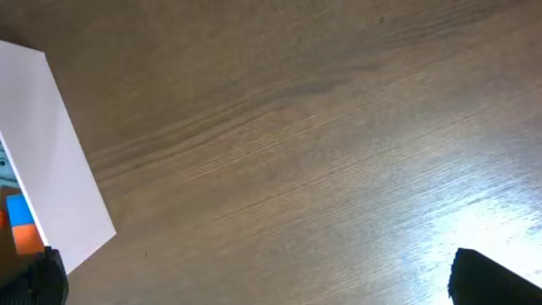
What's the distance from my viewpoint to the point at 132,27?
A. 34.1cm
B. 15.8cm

A. 34.1cm

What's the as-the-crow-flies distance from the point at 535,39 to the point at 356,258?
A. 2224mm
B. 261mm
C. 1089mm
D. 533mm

B. 261mm

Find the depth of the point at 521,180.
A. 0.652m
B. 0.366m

B. 0.366m

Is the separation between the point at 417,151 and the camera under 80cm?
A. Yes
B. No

A. Yes

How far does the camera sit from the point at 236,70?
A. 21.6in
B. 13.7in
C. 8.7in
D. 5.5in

B. 13.7in

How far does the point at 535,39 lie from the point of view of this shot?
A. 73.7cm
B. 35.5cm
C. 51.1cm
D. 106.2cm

B. 35.5cm

